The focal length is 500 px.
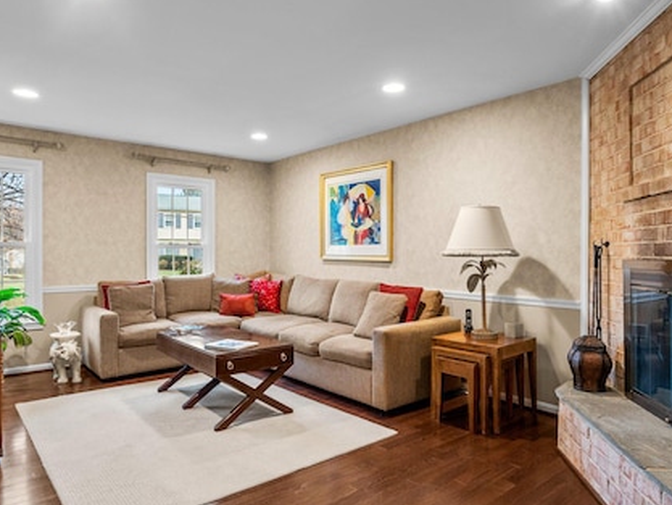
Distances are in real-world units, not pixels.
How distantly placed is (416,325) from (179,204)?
11.6 ft

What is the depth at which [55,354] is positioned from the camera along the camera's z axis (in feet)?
15.0

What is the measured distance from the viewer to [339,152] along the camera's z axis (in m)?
5.60

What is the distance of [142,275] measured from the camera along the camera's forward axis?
5745 millimetres

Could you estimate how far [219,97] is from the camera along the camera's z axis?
4040mm

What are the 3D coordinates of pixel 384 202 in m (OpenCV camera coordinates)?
(0.49, -0.50, 4.99)

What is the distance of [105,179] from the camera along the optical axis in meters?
5.44

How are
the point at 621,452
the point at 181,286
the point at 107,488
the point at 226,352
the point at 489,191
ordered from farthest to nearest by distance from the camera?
the point at 181,286, the point at 489,191, the point at 226,352, the point at 107,488, the point at 621,452

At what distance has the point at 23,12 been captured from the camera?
105 inches

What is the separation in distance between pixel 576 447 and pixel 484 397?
2.23 ft

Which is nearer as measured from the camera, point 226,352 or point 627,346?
point 627,346

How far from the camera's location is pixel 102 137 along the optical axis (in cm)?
540

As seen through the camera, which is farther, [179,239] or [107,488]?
[179,239]

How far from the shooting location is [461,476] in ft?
8.58

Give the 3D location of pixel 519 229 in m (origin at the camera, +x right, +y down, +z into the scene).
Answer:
(1.43, -0.17, 3.83)

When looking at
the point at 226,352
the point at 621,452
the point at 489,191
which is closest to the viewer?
the point at 621,452

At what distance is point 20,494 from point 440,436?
233cm

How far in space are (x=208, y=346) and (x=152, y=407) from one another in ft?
2.39

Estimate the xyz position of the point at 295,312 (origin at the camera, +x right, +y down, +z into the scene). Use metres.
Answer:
(-0.43, 0.66, 5.55)

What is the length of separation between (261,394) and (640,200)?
2.69 metres

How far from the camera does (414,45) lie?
2.99m

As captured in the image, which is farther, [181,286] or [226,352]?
[181,286]

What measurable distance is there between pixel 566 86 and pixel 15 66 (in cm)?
375
